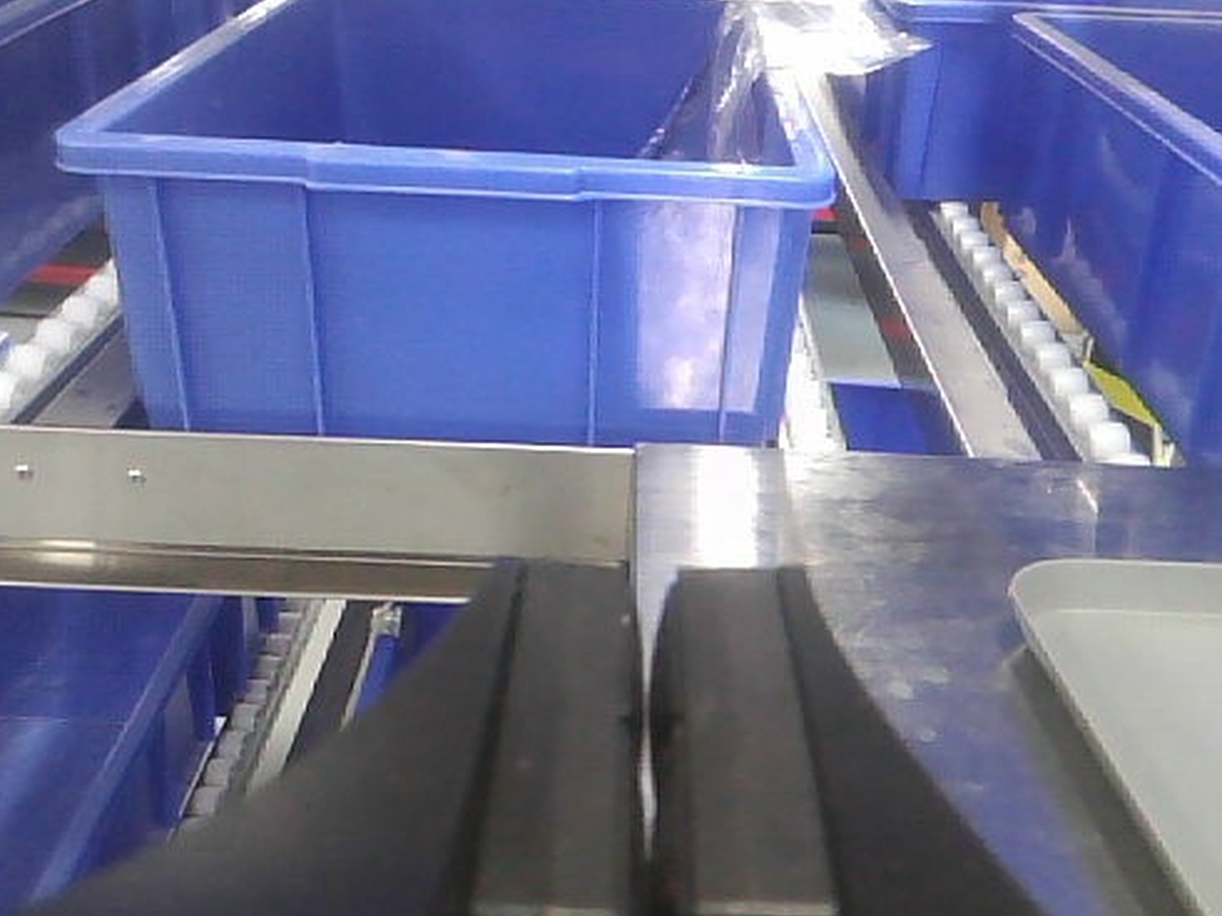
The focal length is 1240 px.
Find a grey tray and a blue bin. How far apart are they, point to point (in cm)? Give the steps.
Grey tray: pixel (1195, 673), depth ≈ 41.0 cm
Blue bin: pixel (391, 225), depth ≈ 56.3 cm
Difference across the image ≈ 33.5 cm
Depth difference = 56.3 - 41.0 = 15.3 cm
Straight-line distance = √(difference across the image² + depth difference²) = √(33.5² + 15.3²) = 36.8 cm
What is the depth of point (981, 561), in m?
0.487
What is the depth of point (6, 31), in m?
0.739
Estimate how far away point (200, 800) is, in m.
1.115
